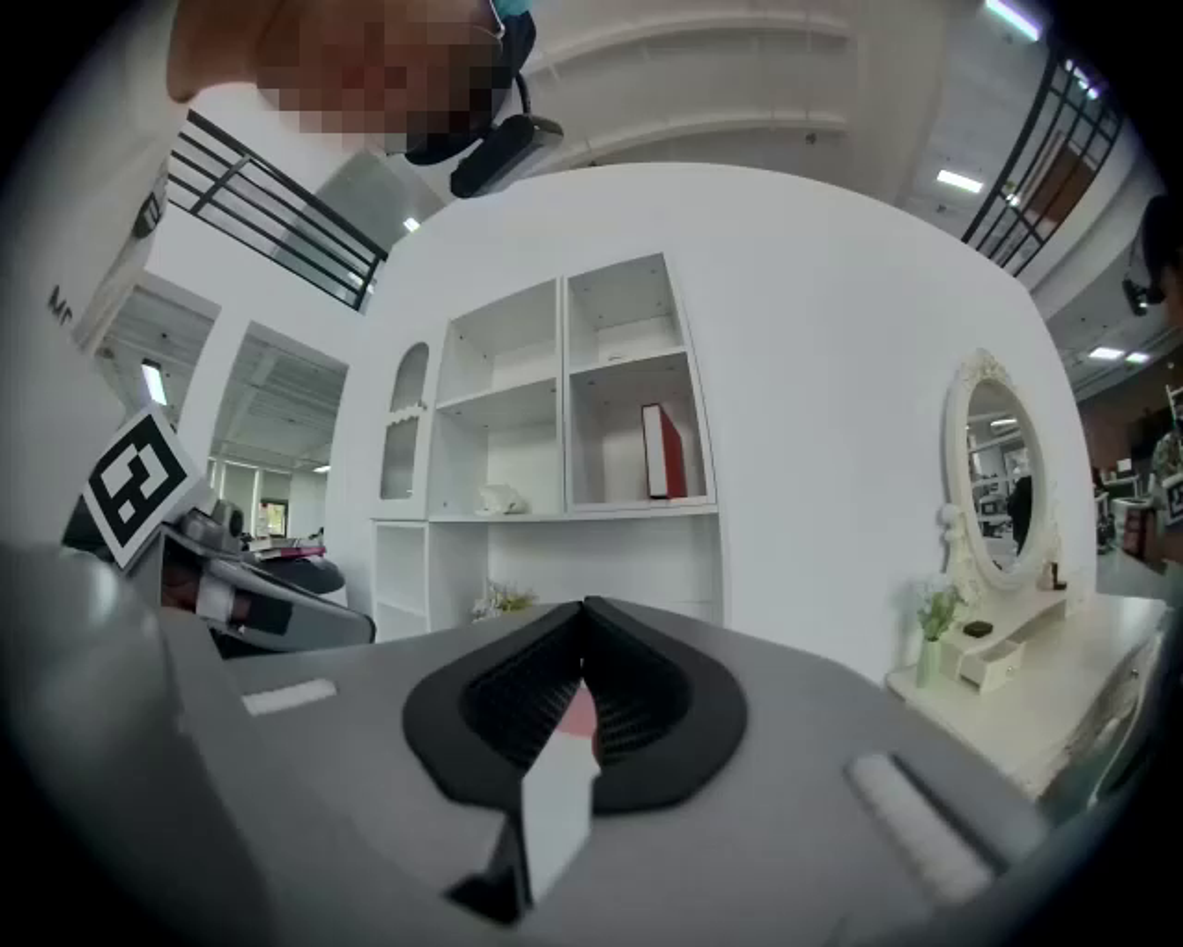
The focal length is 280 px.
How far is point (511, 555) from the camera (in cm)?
84.4
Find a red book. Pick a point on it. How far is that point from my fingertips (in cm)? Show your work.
Where the fingertips would meet: at (571, 598), depth ≈ 10.7 cm
Red book: at (662, 442), depth ≈ 48.0 cm
Ahead = object depth − fingertip depth = 48.0 − 10.7 = 37.3 cm
Right of the fingertips ≈ 13.5 cm
Down from the fingertips ≈ -9.5 cm
Total distance = √(ahead² + right² + down²) = √(37.3² + 13.5² + (-9.5)²) = 40.8 cm
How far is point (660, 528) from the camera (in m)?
0.714
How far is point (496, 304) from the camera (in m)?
0.748
